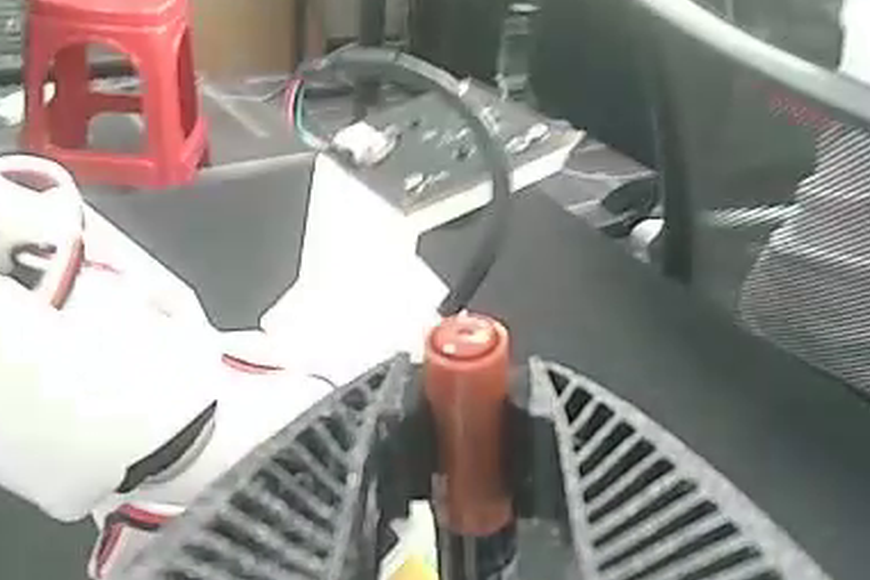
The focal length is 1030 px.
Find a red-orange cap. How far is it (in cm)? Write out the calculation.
Pixel: (469, 457)
Edges: (469, 313), (469, 535)
Span in pixels = 535 - 313 = 222 px
True span: about 3.0 cm
Depth = focal length * true span / span in pixels = 1030 * 3.0 / 222 = 13.9 cm
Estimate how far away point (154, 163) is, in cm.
161.5
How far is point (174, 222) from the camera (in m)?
0.665
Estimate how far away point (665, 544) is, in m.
0.094
